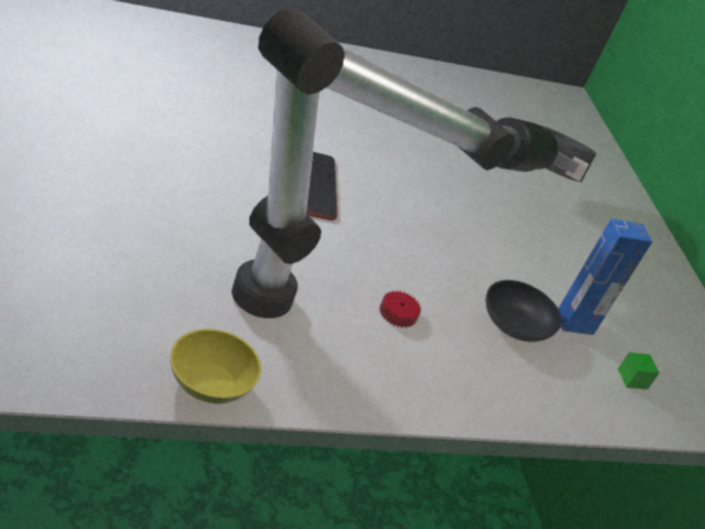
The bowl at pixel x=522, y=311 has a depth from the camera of 1.40 m.
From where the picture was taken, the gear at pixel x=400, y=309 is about 1.31 m away.
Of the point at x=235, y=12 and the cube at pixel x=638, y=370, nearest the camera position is the cube at pixel x=638, y=370.
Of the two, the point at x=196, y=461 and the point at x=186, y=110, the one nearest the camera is the point at x=186, y=110.
